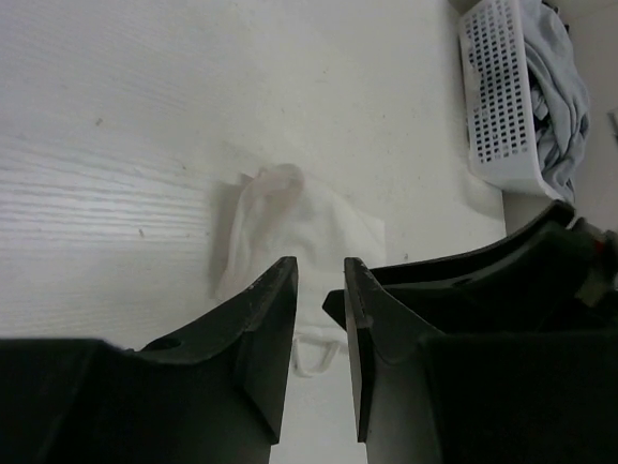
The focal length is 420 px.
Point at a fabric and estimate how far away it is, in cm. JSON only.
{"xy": [561, 141], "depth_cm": 68.9}
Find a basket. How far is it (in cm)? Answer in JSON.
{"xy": [505, 160], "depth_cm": 60.6}
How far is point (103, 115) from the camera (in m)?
0.23
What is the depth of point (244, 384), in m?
0.07
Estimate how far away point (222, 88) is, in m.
0.29
